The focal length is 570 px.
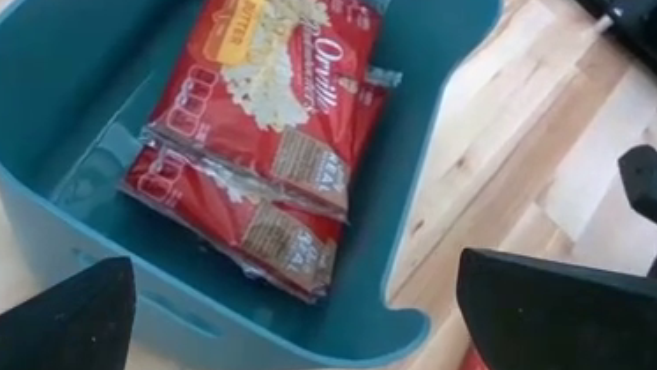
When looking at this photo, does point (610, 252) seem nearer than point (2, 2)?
No

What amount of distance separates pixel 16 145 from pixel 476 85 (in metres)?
0.390

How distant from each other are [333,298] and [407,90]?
0.153m

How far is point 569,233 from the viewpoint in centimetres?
47.5

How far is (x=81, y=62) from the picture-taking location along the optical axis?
27.6 cm

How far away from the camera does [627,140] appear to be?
1.904 feet

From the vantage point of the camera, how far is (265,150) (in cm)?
28.6

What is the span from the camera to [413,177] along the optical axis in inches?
12.03

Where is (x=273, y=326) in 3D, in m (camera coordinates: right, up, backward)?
(-0.030, -0.077, -0.309)

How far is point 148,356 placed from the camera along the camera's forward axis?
0.910 ft

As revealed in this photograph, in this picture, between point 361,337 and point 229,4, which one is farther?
point 229,4

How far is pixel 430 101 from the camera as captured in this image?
1.162 feet

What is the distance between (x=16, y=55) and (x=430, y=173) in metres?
0.305

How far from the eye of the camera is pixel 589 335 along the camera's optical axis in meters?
0.078

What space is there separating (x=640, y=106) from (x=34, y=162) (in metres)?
0.581

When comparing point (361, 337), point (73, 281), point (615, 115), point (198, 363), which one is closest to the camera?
point (73, 281)

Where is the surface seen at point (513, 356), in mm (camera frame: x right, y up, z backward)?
(29, -27, -95)

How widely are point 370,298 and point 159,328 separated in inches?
3.74

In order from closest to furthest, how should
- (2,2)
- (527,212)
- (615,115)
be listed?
(2,2) < (527,212) < (615,115)

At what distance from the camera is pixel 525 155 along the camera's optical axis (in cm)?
49.9

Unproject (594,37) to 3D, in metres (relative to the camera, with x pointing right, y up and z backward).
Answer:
(0.281, 0.158, -0.655)

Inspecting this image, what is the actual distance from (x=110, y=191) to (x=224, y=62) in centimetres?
9.6

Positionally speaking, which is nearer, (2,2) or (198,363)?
(198,363)
